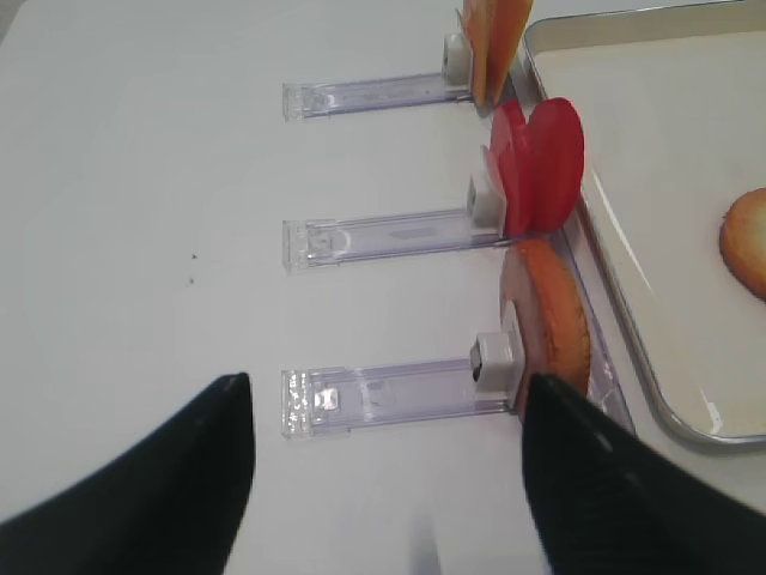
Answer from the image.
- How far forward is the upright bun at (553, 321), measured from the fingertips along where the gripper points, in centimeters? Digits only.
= 11.6
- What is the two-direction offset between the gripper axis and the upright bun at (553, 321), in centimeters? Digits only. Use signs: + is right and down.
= 7.1, 4.3
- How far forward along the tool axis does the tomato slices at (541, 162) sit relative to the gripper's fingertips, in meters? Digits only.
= 0.226
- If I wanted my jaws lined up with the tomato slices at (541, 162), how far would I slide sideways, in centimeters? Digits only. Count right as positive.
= 9.0
